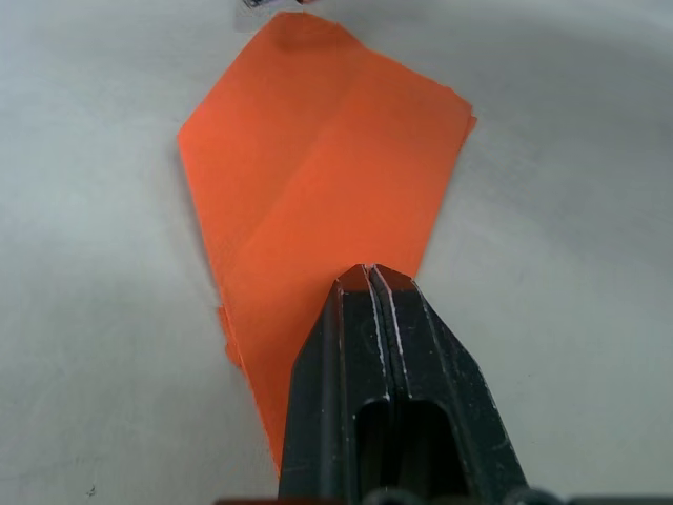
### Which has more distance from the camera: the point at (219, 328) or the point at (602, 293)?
point at (602, 293)

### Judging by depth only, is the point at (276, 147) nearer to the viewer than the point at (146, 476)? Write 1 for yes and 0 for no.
0

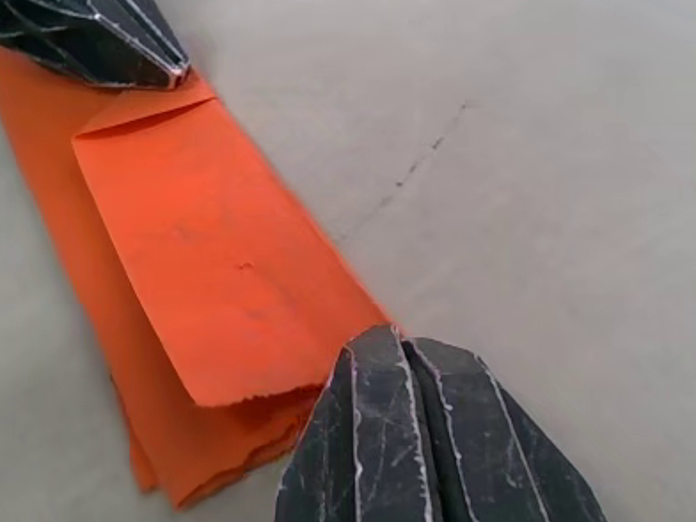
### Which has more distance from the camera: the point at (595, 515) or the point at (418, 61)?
point at (418, 61)

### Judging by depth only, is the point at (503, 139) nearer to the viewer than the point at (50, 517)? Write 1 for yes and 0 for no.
0

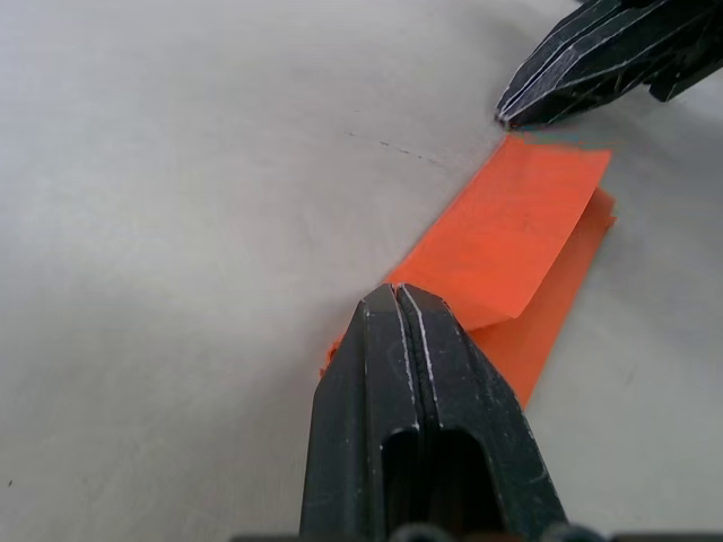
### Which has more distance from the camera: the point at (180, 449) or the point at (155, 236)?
point at (155, 236)

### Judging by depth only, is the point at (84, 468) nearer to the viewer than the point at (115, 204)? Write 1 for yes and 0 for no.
1

